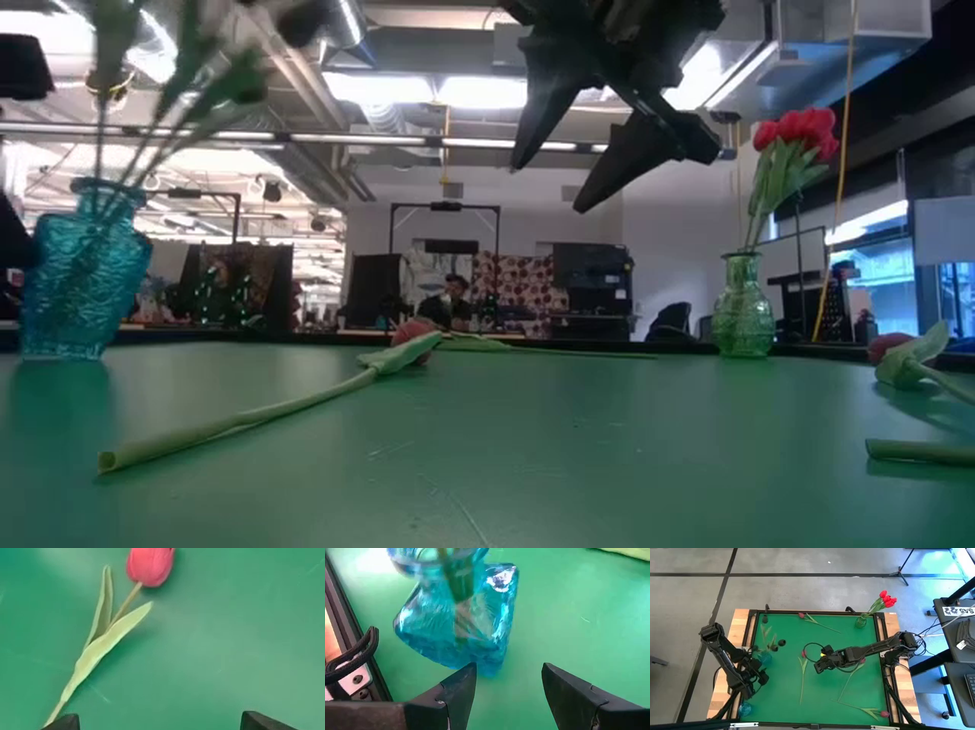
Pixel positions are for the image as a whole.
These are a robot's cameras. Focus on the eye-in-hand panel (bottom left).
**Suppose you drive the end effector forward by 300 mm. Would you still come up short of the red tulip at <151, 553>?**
no

